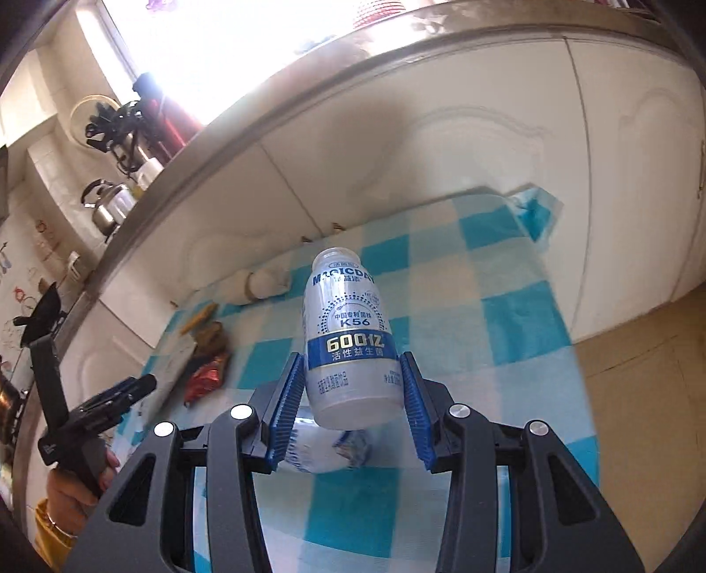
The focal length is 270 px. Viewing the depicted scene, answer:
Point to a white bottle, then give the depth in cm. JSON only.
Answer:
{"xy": [349, 344], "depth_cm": 10.3}

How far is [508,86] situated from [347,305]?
0.296 m

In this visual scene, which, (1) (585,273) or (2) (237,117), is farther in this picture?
(1) (585,273)

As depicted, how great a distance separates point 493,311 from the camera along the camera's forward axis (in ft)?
0.562

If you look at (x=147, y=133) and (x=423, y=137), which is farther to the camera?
(x=147, y=133)

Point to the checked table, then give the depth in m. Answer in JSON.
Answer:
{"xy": [508, 318], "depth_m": 0.162}

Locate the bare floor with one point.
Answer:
(640, 375)

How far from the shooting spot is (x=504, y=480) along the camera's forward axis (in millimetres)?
92

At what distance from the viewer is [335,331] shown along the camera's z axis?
0.356 feet

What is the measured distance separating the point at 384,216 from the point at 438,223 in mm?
92

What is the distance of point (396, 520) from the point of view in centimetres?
10.5

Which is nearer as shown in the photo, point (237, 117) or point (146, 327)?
point (237, 117)

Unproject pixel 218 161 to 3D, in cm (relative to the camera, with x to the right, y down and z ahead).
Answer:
(-18.0, -17.1, 29.6)

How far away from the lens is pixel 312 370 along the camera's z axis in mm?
104

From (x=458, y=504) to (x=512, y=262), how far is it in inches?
7.57

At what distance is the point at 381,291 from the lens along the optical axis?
0.241 metres

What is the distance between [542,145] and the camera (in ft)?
0.770

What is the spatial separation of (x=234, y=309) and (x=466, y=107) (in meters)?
0.387

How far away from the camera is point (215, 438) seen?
0.061 m

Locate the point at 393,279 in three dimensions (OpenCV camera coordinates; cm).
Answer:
(3.5, -1.2, 24.5)
